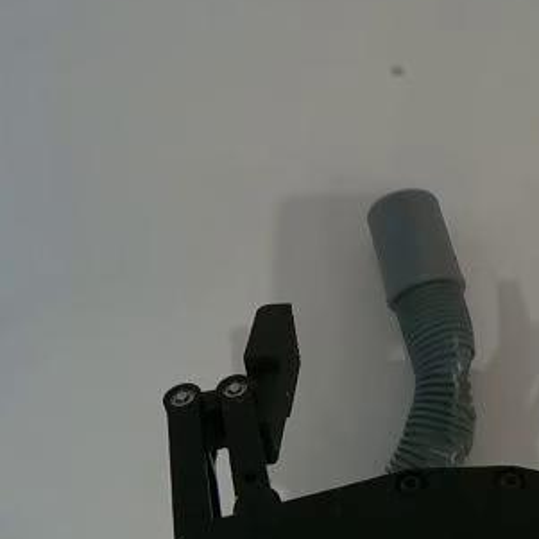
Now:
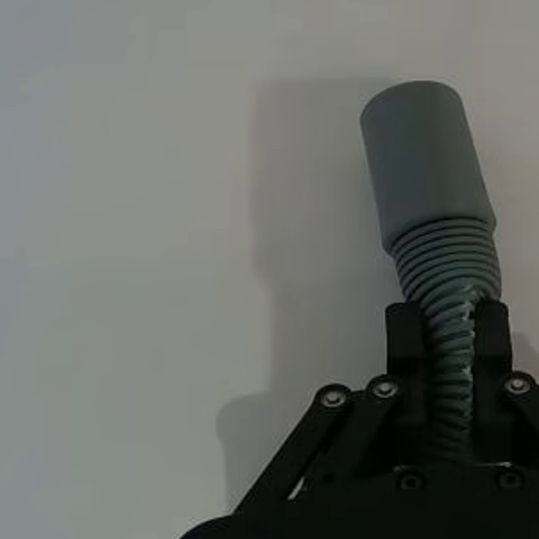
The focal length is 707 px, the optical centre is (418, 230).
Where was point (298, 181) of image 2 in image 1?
[320, 271]
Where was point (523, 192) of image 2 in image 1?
[487, 269]
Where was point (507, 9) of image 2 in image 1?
[468, 134]
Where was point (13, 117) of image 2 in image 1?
[103, 235]
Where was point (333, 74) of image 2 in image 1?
[342, 189]
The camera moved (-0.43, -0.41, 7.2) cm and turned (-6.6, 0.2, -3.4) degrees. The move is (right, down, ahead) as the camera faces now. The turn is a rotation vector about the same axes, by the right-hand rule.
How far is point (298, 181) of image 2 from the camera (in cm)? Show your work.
Same point in image 1: (320, 271)
Lens distortion: small
Without the rotation = (320, 271) rotated by (6.6, -0.2, 3.4) degrees = (318, 184)
Shift in x = 318 - 298 = 20 px
Pixels from centre = 318 - 418 = -100 px
Depth = (focal length × move right - pixels from centre × move ahead) / shift = (707 × (-0.43) - (-100) × 7.2) / 20 = (-304.01 - (-720)) / 20 = 415.99 / 20 = 20.8 cm
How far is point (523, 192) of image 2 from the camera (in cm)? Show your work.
Same point in image 1: (487, 269)
Lens distortion: small
Without the rotation = (487, 269) rotated by (6.6, -0.2, 3.4) degrees = (484, 191)
Shift in x = 484 - 523 = -39 px
Pixels from centre = 484 - 418 = 66 px
Depth = (focal length × move right - pixels from centre × move ahead) / shift = (707 × (-0.43) - 66 × 7.2) / (-39) = (-304.01 - 475.2) / (-39) = -779.21 / (-39) = 20.0 cm
